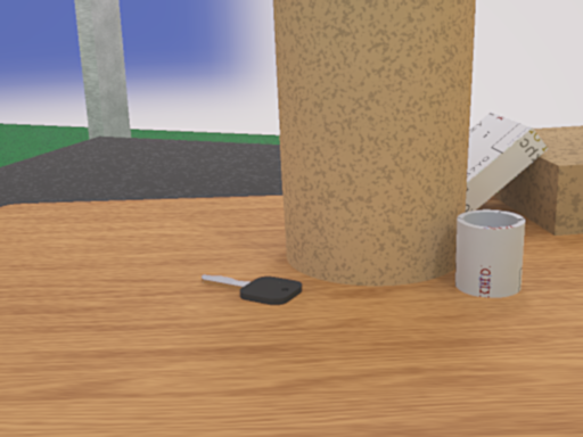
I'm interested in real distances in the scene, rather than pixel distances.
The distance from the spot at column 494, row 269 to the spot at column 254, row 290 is 12.0cm.
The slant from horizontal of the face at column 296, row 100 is 89°.
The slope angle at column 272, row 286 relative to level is 0°.
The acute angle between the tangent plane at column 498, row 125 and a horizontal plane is 39°.
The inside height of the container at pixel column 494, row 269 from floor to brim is 3.3cm.
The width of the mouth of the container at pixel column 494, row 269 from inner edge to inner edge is 2.7cm.
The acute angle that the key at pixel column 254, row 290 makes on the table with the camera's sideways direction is 29°.
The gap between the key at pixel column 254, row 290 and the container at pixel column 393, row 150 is 1.5cm.
